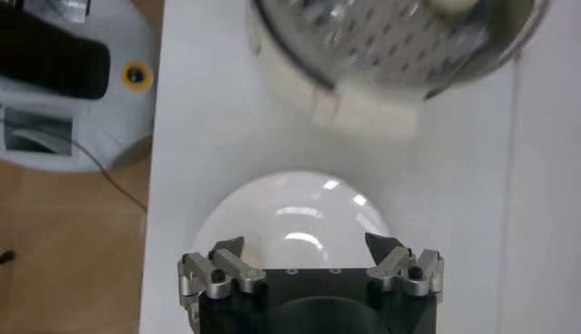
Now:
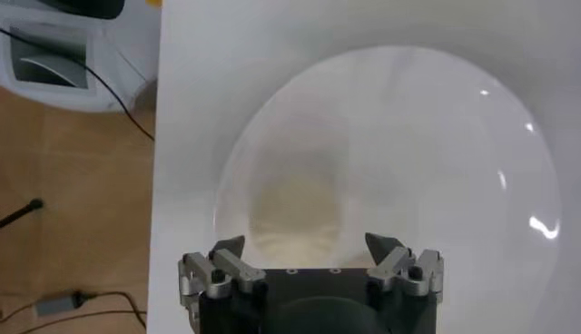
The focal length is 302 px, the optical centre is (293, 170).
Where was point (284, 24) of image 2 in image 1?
[227, 156]
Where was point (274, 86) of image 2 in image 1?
[221, 193]
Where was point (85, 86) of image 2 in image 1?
[69, 153]
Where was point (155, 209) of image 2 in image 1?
[146, 273]
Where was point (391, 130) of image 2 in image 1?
[294, 216]
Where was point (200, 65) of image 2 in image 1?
[175, 183]
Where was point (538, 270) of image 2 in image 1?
hidden
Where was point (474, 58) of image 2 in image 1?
[343, 170]
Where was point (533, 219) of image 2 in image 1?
hidden
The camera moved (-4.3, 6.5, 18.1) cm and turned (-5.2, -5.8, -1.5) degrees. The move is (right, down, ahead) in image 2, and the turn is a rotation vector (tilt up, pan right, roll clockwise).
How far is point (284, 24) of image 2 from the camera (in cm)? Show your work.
Match in image 1: (227, 156)
Lens distortion: small
Corrected for the turn = (227, 156) rotated by (5.2, 5.8, 1.5) degrees = (259, 127)
Disparity in y = 127 - 24 = 103 px
Pixels from centre = 127 - 170 = -43 px
Depth = (focal length * move down - pixels from centre * move ahead) / disparity = (302 * 6.5 - (-43) * 18.1) / 103 = (1963 - (-778.3)) / 103 = 2741.3 / 103 = 26.6 cm
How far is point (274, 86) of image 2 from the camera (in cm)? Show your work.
Match in image 1: (221, 193)
Lens distortion: small
Corrected for the turn = (221, 193) rotated by (5.2, 5.8, 1.5) degrees = (253, 164)
Disparity in y = 164 - 86 = 78 px
Pixels from centre = 164 - 170 = -6 px
Depth = (focal length * move down - pixels from centre * move ahead) / disparity = (302 * 6.5 - (-6) * 18.1) / 78 = (1963 - (-108.6)) / 78 = 2071.6 / 78 = 26.6 cm
